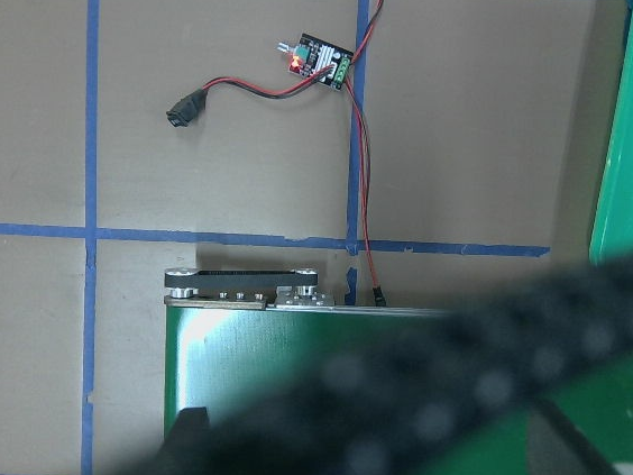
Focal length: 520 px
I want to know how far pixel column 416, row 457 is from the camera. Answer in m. 0.116 meters.
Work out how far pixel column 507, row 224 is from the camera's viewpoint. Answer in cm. 48.2 centimeters.
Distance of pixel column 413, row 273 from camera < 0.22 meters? No.
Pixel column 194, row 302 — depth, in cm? 41.5 centimeters.
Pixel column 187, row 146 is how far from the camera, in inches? 18.6 inches.
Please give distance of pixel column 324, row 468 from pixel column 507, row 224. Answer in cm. 41.6 centimeters.
